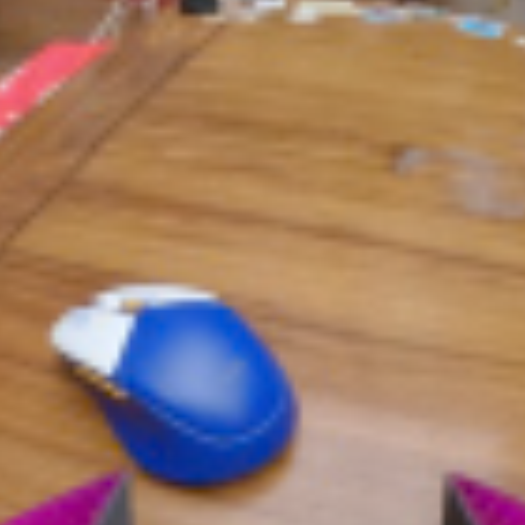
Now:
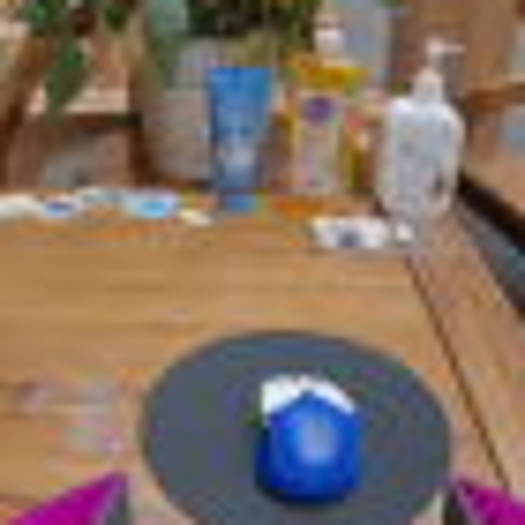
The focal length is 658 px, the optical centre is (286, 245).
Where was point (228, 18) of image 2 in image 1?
out of view
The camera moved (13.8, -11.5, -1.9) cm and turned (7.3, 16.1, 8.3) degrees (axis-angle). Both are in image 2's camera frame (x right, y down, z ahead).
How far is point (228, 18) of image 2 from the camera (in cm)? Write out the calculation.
Same point in image 1: out of view, so can't triangulate
Estimated depth: about 107.3 cm
